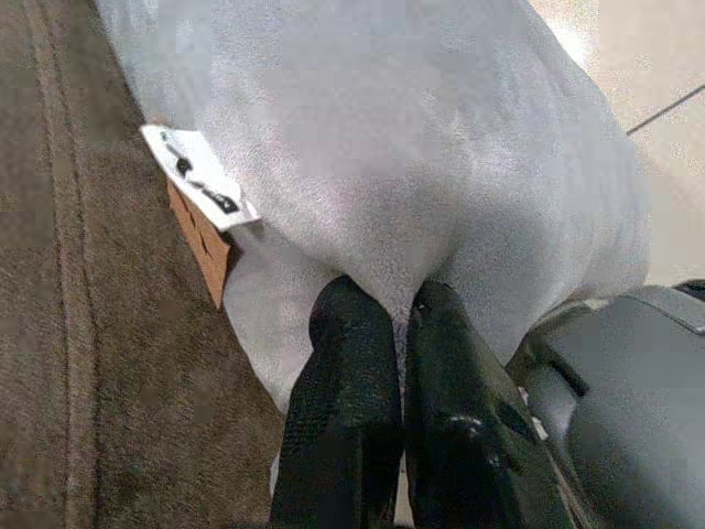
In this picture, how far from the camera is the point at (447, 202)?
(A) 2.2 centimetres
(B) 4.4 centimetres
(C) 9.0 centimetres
C
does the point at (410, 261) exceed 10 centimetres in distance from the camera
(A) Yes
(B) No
B
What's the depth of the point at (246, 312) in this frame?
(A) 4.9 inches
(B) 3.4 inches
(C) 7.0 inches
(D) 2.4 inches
A
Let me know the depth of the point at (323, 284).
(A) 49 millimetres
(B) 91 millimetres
B
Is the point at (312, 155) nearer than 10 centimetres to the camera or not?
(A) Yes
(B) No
A
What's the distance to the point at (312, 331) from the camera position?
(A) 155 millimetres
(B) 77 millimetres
B
